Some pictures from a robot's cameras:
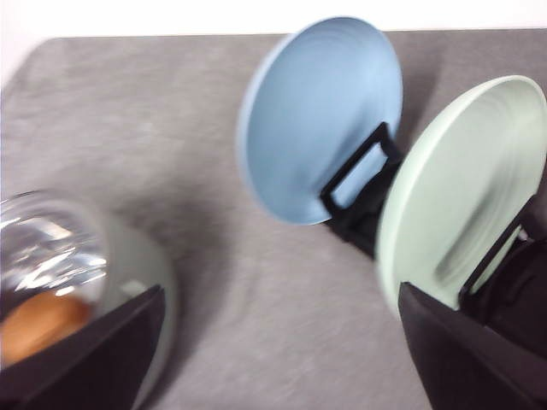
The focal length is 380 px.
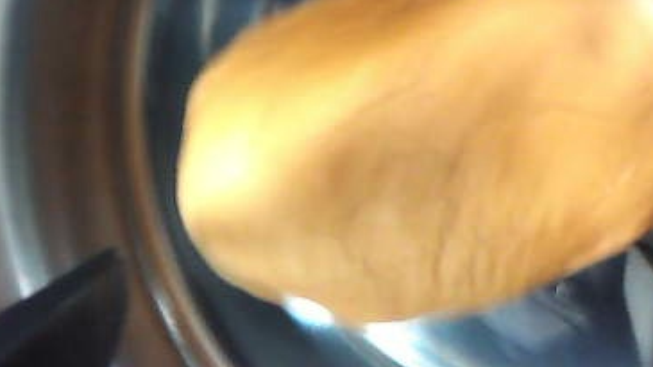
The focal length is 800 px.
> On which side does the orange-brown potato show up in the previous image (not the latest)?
left
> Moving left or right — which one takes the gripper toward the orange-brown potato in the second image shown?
right
